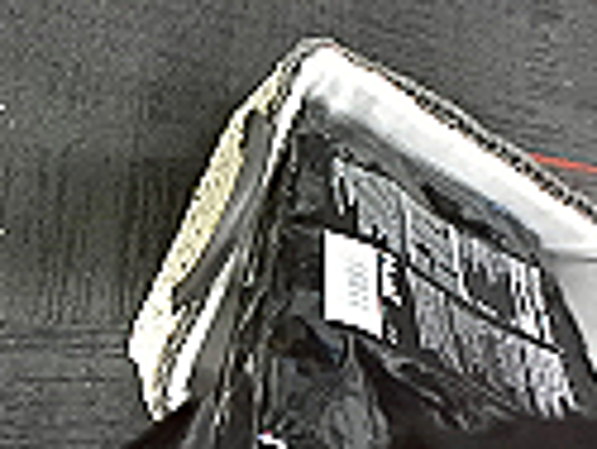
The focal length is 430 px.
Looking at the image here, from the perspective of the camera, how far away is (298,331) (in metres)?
0.20

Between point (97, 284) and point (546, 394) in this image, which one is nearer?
point (546, 394)

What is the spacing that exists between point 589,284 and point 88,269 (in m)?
0.48

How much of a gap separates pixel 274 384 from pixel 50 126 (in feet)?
1.12

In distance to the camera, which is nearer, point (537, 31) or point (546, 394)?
point (546, 394)

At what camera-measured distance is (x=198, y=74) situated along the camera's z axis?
447mm

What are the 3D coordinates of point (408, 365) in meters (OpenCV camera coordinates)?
(0.055, 0.072, 0.219)

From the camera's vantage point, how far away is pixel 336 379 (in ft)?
0.62

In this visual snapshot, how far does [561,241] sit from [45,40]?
535 mm

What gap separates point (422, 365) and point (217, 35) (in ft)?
1.28

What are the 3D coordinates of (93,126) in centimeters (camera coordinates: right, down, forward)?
(-19.8, -9.4, 40.1)

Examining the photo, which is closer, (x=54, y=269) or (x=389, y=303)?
(x=389, y=303)

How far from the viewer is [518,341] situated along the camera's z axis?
317mm

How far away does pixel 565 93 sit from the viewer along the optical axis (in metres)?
0.67

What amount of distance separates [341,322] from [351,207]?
87 millimetres

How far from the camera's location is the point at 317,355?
19.2cm

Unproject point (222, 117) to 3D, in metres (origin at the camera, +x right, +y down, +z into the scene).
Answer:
(-0.082, -0.114, 0.453)

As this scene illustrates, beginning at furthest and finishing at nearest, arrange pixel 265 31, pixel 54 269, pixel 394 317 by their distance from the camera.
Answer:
pixel 265 31, pixel 54 269, pixel 394 317

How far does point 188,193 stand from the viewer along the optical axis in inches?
17.01

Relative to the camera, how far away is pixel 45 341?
36.9 centimetres

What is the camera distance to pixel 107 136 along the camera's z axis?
40.5 cm

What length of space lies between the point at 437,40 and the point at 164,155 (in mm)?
388

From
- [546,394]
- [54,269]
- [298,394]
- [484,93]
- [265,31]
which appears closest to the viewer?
[298,394]
